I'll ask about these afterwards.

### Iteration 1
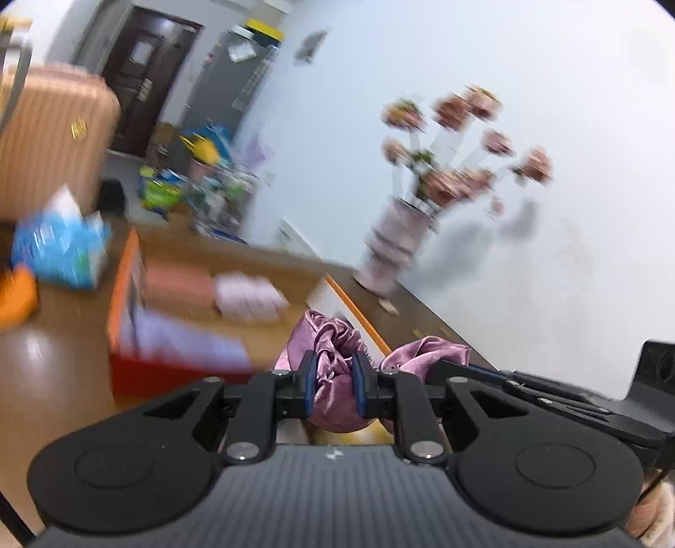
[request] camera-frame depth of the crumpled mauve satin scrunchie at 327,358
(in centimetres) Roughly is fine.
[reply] Roughly 16 centimetres.
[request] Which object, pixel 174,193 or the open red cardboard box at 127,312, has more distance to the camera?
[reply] Pixel 174,193.
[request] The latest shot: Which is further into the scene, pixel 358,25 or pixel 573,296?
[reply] Pixel 358,25.
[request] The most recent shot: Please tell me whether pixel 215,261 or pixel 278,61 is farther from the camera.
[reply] Pixel 278,61.

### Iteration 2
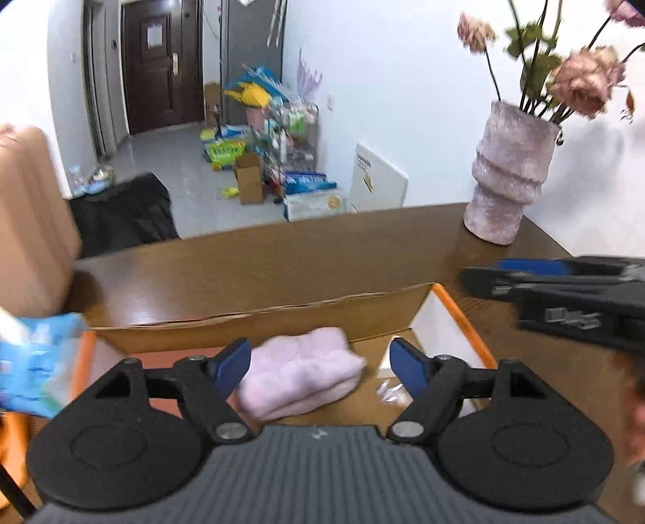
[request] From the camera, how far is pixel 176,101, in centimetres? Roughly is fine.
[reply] Roughly 342 centimetres.
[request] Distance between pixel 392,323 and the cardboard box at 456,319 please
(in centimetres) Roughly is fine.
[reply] Roughly 7 centimetres.
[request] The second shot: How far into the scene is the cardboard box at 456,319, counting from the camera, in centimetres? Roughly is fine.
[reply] Roughly 25 centimetres.
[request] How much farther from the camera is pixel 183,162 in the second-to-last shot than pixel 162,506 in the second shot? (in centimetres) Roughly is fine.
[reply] 256 centimetres.
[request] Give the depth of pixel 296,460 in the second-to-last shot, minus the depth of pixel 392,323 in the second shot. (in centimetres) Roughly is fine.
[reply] -25 centimetres.
